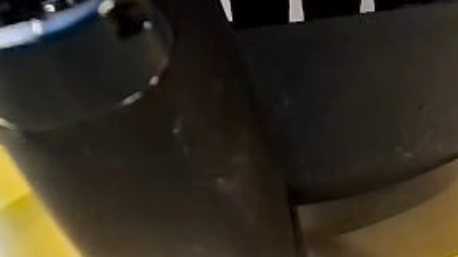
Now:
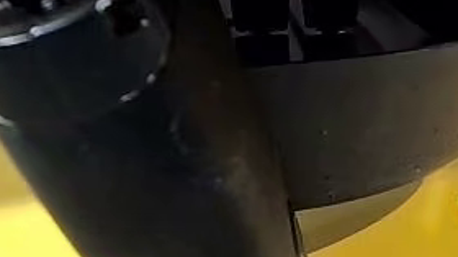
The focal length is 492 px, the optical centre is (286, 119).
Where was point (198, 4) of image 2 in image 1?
on the gripper
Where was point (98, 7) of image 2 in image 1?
on the gripper
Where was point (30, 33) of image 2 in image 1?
on the gripper
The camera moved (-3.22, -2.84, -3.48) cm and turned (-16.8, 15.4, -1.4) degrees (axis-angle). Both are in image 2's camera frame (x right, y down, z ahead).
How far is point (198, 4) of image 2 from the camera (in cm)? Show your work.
Same point in image 1: it moves with the camera, so can't triangulate
Depth ≈ 6.2 cm
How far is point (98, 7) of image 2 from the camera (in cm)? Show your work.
Same point in image 1: it moves with the camera, so can't triangulate
Depth ≈ 5.0 cm
